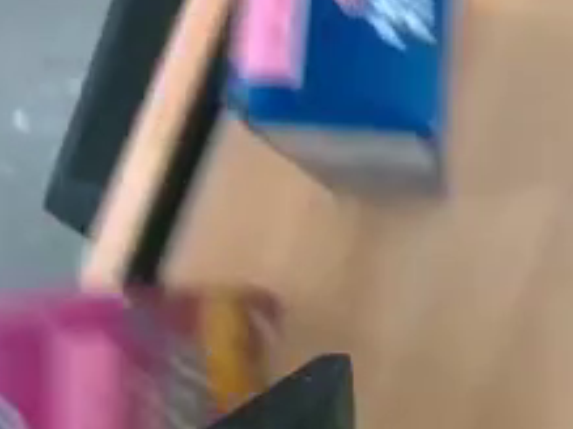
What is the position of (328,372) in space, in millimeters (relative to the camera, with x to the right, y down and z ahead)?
(5, 18, 100)

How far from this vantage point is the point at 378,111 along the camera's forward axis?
171mm

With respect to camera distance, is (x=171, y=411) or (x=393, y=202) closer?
(x=171, y=411)

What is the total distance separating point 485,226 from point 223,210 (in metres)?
0.090

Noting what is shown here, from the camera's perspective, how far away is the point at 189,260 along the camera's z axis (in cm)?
30.5

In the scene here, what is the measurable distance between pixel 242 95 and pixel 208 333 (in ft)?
0.254

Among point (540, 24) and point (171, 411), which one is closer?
point (171, 411)

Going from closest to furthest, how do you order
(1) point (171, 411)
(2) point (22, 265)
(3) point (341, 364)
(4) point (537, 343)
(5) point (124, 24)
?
(3) point (341, 364), (1) point (171, 411), (4) point (537, 343), (5) point (124, 24), (2) point (22, 265)

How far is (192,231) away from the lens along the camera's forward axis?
30.5 cm

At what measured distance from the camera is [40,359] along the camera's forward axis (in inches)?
7.18

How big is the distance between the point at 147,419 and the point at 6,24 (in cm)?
125.8

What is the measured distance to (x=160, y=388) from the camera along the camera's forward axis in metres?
0.199

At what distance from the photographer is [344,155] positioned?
205 mm

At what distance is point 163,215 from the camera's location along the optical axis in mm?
344

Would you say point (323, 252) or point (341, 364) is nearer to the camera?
point (341, 364)

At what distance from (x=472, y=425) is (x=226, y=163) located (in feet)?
0.404

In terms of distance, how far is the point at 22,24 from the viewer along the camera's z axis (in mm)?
1346

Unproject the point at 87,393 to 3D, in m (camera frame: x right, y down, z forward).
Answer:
(-0.039, 0.036, 0.181)

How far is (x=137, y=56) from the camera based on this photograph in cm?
74.9

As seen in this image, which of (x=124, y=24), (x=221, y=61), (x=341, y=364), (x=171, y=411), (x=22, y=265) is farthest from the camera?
(x=22, y=265)

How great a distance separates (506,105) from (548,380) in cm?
9.5

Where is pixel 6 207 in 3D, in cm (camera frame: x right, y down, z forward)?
(-39.1, -0.8, 132.5)

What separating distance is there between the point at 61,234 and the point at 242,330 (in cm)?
108.8
